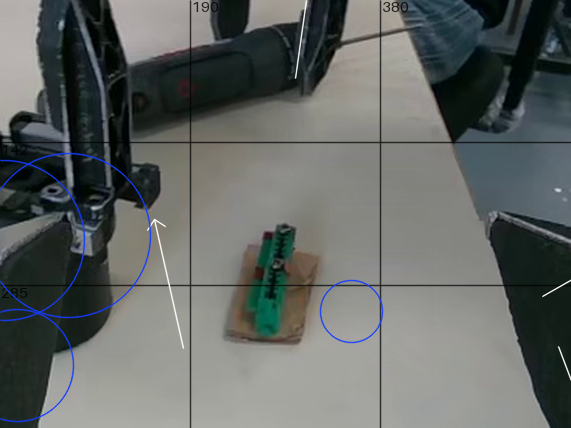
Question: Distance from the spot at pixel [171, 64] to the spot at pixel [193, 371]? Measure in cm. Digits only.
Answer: 17.4

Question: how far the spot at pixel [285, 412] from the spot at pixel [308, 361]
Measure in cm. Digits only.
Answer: 2.2

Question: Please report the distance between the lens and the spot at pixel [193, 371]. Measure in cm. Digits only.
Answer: 19.9

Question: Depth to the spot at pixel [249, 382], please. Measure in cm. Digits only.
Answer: 19.9

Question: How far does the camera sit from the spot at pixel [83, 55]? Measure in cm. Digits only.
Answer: 15.7

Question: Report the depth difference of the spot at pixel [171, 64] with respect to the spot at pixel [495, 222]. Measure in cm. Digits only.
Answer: 21.1

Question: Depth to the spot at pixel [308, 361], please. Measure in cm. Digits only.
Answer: 20.9

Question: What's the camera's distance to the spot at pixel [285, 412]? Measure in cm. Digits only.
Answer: 19.2

